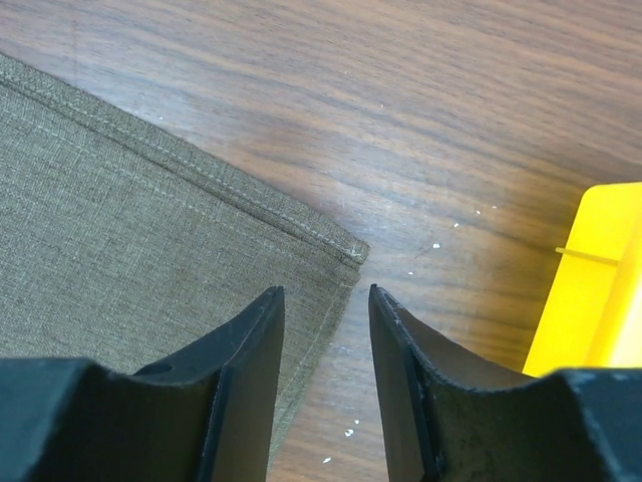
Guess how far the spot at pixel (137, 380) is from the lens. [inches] 1.6 inches.
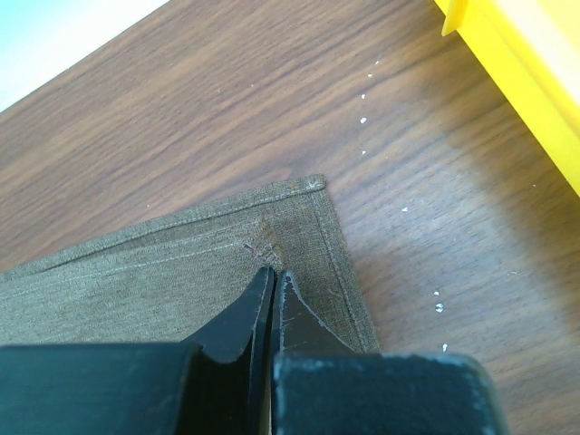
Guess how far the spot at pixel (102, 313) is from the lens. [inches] 8.6 inches.
